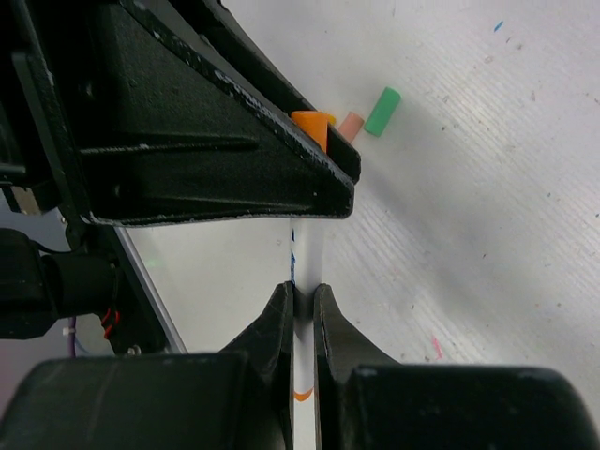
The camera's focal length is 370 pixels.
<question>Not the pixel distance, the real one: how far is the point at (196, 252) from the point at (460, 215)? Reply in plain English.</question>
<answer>The vector from the point at (196, 252) to the point at (460, 215) has a length of 22.8 cm.</answer>
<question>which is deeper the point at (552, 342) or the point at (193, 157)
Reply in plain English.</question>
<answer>Of the point at (552, 342) and the point at (193, 157), the one with the larger depth is the point at (552, 342).</answer>
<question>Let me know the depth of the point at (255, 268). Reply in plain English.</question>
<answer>The z-distance from the camera to the point at (255, 268) is 30.1 cm.</answer>
